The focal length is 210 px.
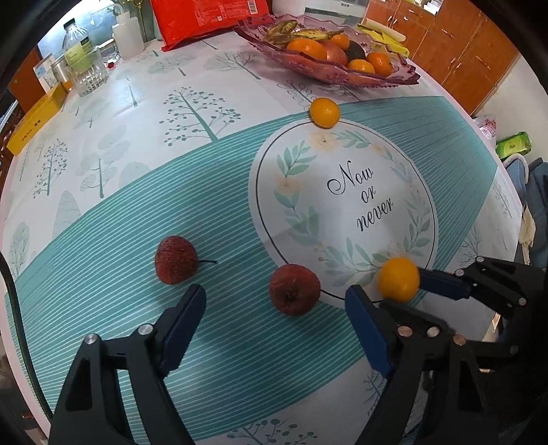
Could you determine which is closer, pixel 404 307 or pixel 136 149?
pixel 404 307

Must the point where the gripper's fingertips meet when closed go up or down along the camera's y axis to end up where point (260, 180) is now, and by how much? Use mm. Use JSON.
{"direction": "up", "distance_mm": 78}

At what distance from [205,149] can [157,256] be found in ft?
0.369

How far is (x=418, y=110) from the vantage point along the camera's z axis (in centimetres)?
25.8

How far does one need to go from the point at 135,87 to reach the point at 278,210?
0.308 m

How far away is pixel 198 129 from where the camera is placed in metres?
0.189

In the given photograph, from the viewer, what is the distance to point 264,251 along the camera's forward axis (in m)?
0.154

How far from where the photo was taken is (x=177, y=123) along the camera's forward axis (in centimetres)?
19.1

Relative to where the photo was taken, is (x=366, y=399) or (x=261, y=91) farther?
(x=261, y=91)

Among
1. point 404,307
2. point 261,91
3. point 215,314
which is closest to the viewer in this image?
point 404,307

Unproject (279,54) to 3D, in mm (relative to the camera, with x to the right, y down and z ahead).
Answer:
(8, -186, 162)

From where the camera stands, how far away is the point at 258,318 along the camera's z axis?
0.453ft

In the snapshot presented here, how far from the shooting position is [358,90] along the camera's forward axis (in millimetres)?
246

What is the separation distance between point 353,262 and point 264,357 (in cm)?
9.9

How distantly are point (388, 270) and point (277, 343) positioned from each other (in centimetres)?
9.4

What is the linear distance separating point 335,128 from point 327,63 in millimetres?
76

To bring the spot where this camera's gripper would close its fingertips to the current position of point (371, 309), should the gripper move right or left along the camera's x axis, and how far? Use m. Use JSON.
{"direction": "right", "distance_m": 0.046}

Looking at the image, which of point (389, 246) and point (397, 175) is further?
point (397, 175)

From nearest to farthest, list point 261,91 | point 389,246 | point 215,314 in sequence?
point 215,314 → point 389,246 → point 261,91

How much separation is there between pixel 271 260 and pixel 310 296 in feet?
0.139

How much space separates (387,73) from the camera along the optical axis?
20.3 centimetres

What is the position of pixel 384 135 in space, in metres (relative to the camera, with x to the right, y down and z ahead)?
(0.139, -0.120, 0.215)

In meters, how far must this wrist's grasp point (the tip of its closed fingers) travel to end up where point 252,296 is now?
0.021

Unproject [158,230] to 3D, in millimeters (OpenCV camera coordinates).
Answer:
(-92, -1, 151)

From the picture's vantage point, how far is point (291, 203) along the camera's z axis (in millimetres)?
169

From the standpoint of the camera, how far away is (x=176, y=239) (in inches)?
4.90

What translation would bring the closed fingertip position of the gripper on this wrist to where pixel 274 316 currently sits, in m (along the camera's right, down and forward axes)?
(0.002, 0.024, 0.009)
